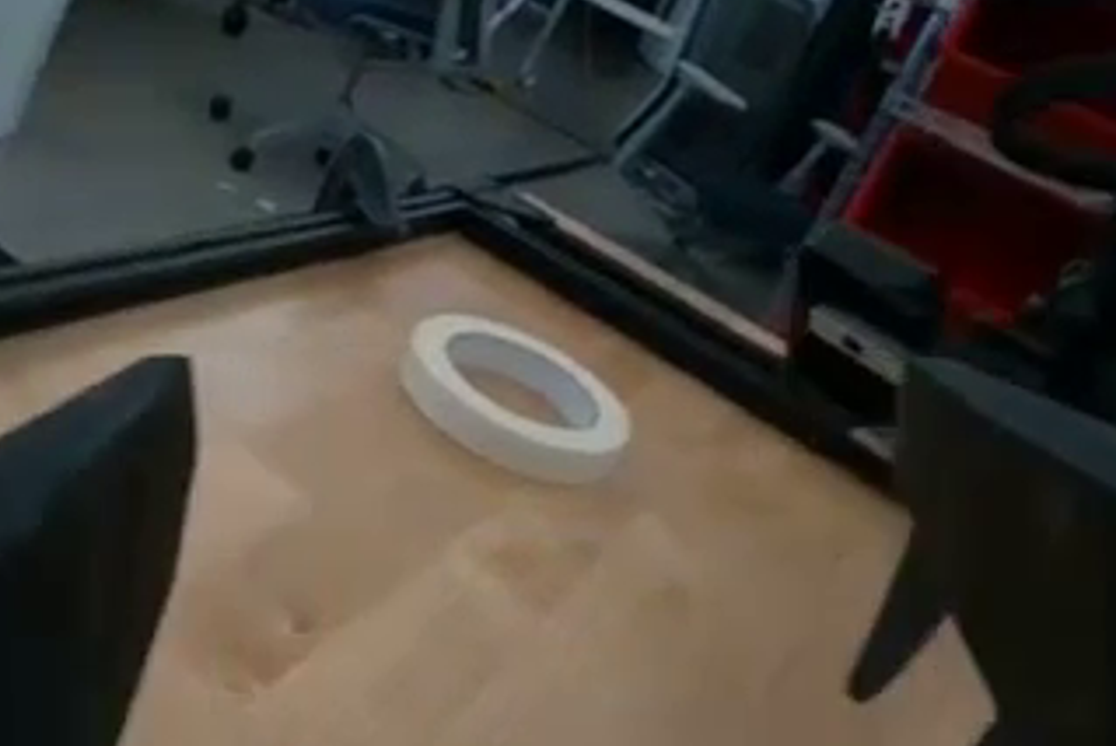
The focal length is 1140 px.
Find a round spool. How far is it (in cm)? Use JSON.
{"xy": [561, 453], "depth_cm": 50.0}
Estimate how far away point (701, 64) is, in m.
3.13
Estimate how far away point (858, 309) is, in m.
0.30
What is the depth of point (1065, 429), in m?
0.09
